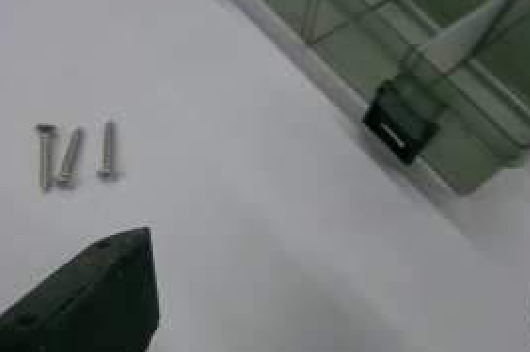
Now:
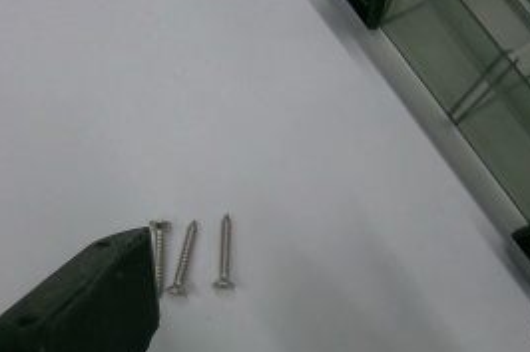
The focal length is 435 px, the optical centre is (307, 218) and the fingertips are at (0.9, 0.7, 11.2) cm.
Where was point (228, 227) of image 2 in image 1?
[111, 130]
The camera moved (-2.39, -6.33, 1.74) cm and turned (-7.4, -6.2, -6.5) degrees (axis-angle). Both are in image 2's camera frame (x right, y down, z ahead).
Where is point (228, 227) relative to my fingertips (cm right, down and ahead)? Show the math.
Same point in image 1: (111, 130)
Lens distortion: small
Without the rotation = (111, 130) rotated by (7.4, 6.2, 6.5) degrees = (173, 55)
Parallax in y = 55 - 227 = -172 px
Pixels from centre = 55 - 218 = -163 px
Depth = (focal length * move down - pixels from centre * move ahead) / parallax = (435 * (-6.33) - (-163) * 1.74) / (-172) = (-2753.55 - (-283.62)) / (-172) = -2469.93 / (-172) = 14.4 cm
Right of the camera = (x - centre x) * depth / focal length = (228 - 307) * 14.4 / 435 = -2.6 cm
Down from the camera = (y - centre y) * depth / focal length = (227 - 218) * 14.4 / 435 = 0.3 cm
From the fingertips = (right, down, depth) - fingertips = (-2.6, 0.3, 14.4) - (0.9, 0.7, 11.2) = (-3.5, -0.4, 3.2) cm
Between the fingers? no
